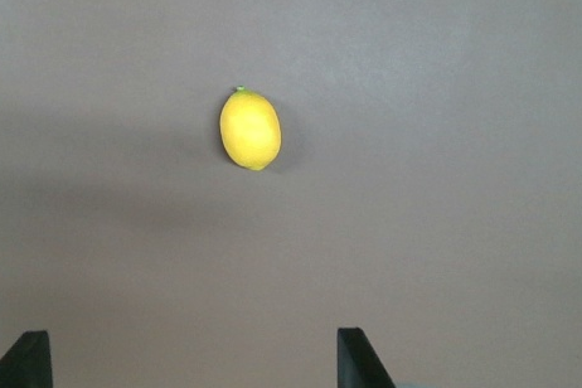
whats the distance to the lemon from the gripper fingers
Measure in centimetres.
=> 35.5
